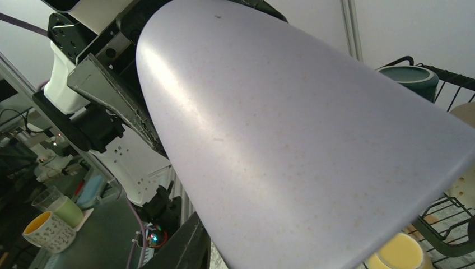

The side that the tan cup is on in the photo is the left.
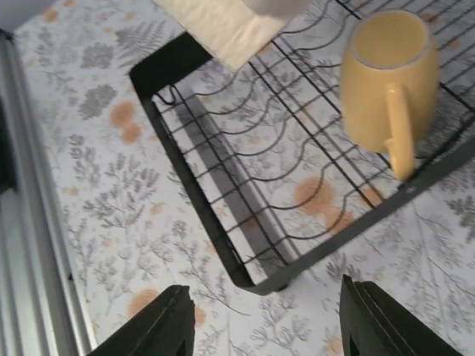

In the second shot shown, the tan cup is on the right.
